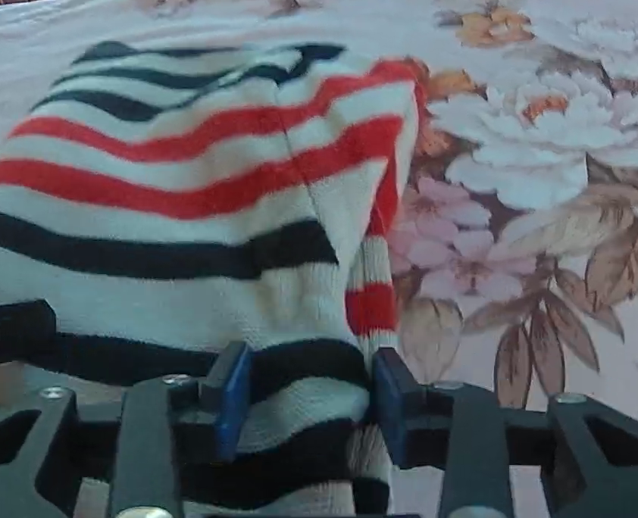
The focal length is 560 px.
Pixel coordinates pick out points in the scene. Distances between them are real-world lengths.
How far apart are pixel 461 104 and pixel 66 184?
0.202 meters

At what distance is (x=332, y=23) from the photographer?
38.2 cm

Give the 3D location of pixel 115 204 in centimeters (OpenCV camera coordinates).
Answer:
(-7.4, -1.9, 19.4)

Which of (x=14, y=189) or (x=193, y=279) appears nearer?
(x=193, y=279)

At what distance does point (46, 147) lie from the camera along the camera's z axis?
22.9 centimetres

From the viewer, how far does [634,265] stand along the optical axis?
198mm

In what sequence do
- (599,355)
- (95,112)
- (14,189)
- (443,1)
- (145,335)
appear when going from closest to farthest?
(145,335), (599,355), (14,189), (95,112), (443,1)

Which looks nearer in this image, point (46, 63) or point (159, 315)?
point (159, 315)

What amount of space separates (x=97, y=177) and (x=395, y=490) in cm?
15.9

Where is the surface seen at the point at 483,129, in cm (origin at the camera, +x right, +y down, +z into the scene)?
(8.3, -6.5, 27.0)

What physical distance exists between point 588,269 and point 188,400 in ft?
0.534

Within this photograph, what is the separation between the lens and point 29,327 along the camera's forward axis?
0.486 feet

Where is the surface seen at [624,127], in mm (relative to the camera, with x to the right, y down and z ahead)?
(158, -66, 255)

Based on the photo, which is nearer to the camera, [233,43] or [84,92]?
[84,92]

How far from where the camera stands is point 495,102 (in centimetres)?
28.5

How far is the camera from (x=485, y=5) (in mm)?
370

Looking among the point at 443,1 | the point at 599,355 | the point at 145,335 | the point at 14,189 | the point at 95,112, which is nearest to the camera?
the point at 145,335

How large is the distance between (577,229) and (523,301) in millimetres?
46

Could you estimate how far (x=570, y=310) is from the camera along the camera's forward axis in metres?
0.190

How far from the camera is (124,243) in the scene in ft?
0.578

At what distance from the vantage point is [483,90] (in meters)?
0.295

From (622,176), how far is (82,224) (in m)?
0.230

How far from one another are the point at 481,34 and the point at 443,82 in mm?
71
